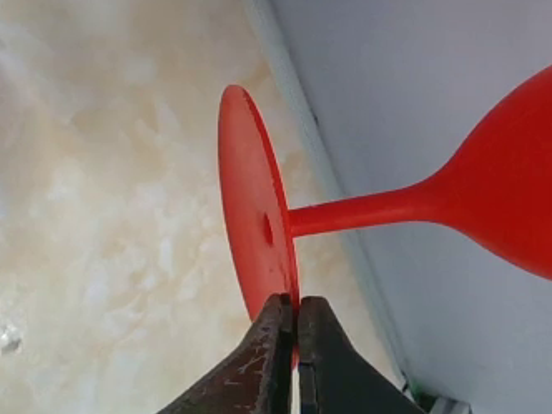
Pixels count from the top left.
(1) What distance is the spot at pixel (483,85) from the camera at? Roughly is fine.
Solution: 32 centimetres
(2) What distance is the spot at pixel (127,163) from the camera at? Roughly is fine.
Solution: 27 centimetres
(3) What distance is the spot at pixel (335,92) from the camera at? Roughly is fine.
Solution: 37 centimetres
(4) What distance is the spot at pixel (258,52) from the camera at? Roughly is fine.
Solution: 32 centimetres
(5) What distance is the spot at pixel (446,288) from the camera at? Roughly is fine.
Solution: 44 centimetres
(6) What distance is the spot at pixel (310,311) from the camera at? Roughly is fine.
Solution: 14 centimetres
